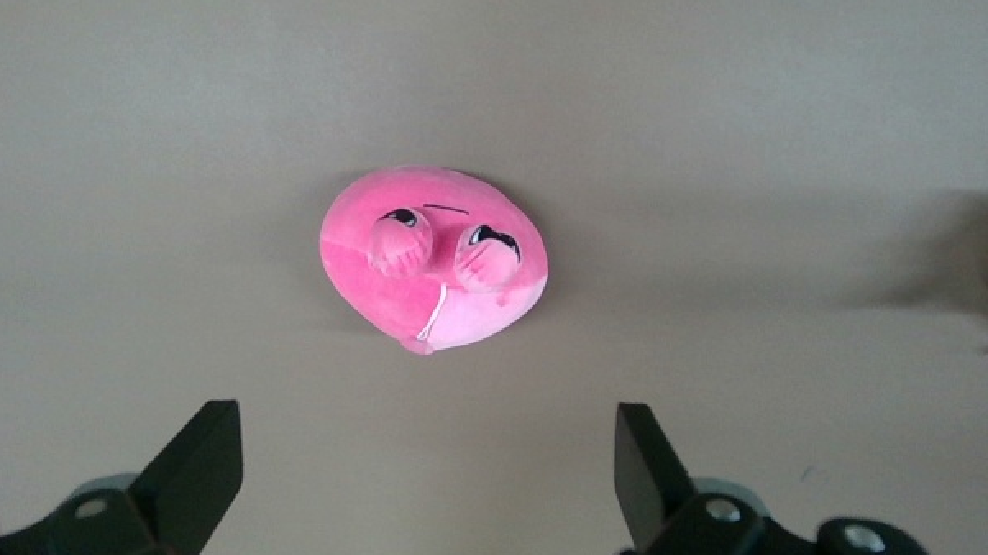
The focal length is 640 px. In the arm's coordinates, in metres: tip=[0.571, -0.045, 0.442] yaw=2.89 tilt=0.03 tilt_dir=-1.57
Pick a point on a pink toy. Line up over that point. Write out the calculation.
Pink toy: pixel (427, 250)
Spot straight below the gripper: (456, 265)
Error right in the image ≈ -0.019 m
Error up in the image ≈ 0.011 m
Image right, in the arm's axes = (cos(yaw), sin(yaw)) = (cos(2.89), sin(2.89)) = (-0.969, 0.249)
Image up, in the arm's axes = (-sin(yaw), cos(yaw)) = (-0.249, -0.969)
Move = error right · image right + error up · image up = -0.019 · (-0.969, 0.249) + 0.011 · (-0.249, -0.969) = (0.016, -0.015) m
New position = tip + move = (0.571, -0.045) + (0.016, -0.015) = (0.587, -0.060) m
Length of the move = √(0.016² + (-0.015)²) = 0.022 m
Lined up before the move (within 0.02 m)? 0.022 ≥ 0.02, so no
